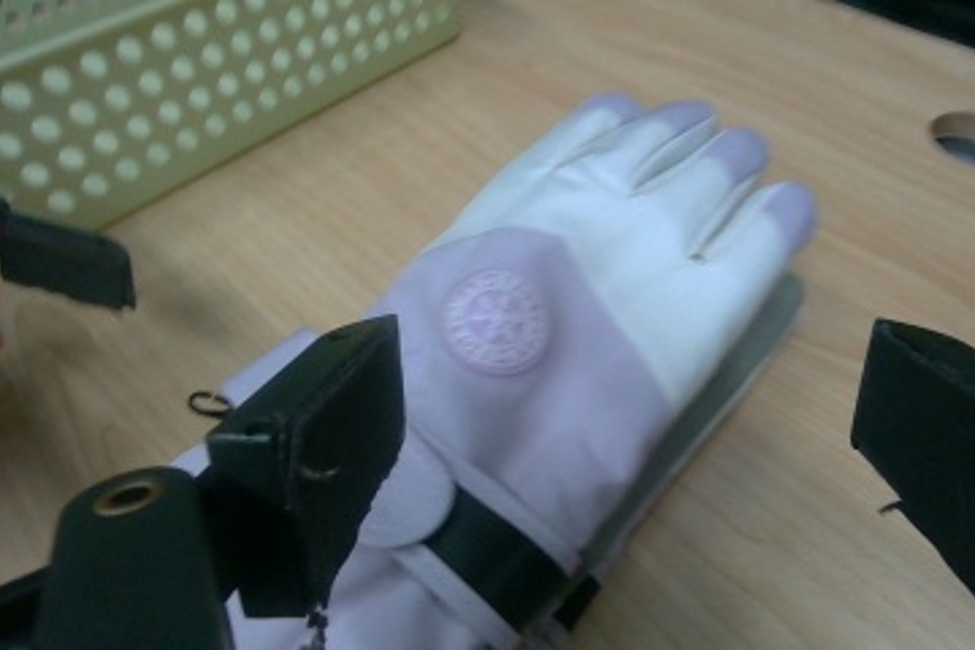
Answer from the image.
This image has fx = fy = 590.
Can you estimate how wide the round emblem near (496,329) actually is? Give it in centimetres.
3.0
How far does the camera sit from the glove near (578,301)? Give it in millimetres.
180
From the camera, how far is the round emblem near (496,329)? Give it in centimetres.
17.0
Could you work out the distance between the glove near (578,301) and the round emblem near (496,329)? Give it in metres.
0.027
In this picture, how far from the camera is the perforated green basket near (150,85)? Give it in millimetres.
262
